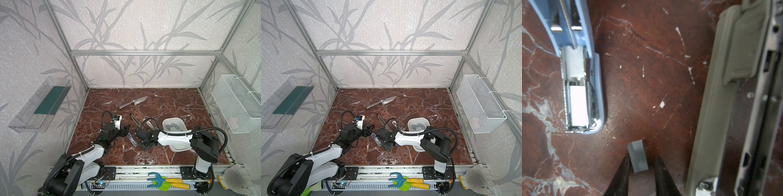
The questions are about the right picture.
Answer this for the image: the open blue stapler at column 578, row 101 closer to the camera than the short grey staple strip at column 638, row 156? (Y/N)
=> Y
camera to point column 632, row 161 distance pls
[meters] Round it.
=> 0.10 m
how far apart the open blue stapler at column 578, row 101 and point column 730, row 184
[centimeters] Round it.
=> 11 cm
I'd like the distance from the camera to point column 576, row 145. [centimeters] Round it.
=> 9 cm
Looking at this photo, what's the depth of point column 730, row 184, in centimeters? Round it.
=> 8 cm
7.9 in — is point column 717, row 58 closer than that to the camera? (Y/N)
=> Y
